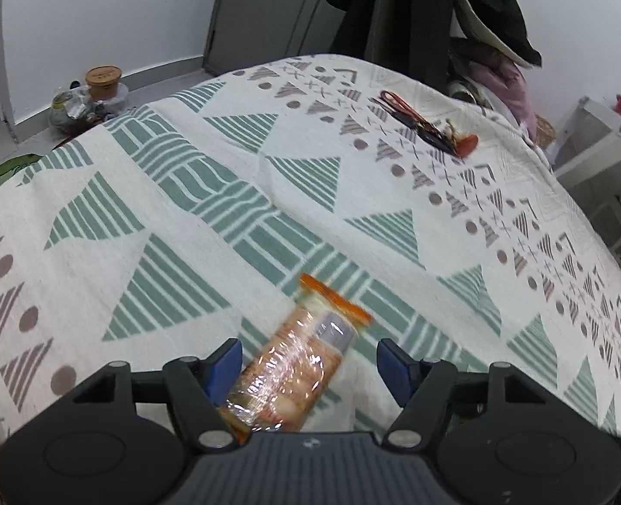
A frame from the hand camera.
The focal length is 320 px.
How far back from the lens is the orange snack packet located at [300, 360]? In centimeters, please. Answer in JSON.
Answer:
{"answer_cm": 13.6}
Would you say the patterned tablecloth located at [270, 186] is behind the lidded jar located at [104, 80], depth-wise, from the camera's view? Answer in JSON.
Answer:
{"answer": false}
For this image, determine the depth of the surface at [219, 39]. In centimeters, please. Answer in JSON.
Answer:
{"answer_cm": 117.7}
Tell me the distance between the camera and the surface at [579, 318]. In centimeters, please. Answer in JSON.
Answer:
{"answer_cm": 26.2}
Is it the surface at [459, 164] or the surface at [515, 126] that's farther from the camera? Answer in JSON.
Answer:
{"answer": "surface at [515, 126]"}
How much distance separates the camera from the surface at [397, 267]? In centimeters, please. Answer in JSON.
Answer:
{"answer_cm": 22.8}
